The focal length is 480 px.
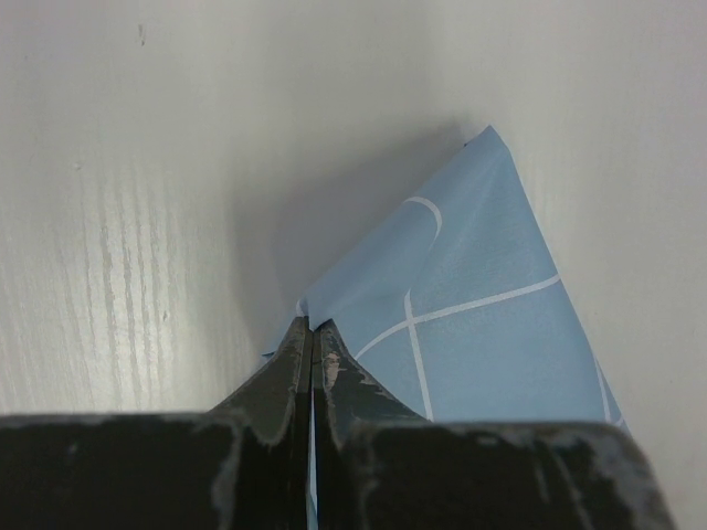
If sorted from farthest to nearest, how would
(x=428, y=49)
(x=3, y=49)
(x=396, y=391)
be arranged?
(x=396, y=391), (x=428, y=49), (x=3, y=49)

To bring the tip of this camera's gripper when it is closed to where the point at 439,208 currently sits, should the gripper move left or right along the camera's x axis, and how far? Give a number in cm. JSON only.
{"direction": "right", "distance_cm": 4.8}

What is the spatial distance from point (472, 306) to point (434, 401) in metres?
0.048

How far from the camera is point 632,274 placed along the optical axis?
243 millimetres

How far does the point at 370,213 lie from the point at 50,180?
0.123 metres

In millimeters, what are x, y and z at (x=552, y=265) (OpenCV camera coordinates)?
(91, 0, 226)

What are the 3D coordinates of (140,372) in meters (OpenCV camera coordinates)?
(-0.087, 0.044, 0.189)

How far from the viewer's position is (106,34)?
0.161m

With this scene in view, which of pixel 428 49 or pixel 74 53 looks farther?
pixel 428 49

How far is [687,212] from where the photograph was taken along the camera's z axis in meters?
0.244

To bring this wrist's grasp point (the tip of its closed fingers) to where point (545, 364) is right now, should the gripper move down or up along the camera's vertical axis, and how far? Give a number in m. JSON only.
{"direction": "down", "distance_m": 0.029}

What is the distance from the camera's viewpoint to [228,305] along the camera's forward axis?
193 mm

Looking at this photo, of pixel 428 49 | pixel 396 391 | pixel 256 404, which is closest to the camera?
pixel 256 404

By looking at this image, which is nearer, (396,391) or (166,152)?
(166,152)

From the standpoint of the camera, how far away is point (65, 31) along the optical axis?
157mm

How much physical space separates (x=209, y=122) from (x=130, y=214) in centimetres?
4.6

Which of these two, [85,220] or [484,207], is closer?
[85,220]

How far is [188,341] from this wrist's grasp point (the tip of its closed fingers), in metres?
0.071

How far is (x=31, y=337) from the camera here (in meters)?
0.175

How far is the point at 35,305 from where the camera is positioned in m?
0.173

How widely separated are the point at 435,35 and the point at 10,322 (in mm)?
200

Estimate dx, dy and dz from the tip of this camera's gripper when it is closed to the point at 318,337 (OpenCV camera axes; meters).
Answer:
(0.004, -0.001, -0.028)

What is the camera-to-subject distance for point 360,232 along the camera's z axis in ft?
0.660

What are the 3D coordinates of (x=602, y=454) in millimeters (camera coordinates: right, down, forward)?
(17, 13, 33)

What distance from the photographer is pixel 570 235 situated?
0.229m

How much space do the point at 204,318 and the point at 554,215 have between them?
6.37 inches

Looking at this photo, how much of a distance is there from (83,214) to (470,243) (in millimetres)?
157
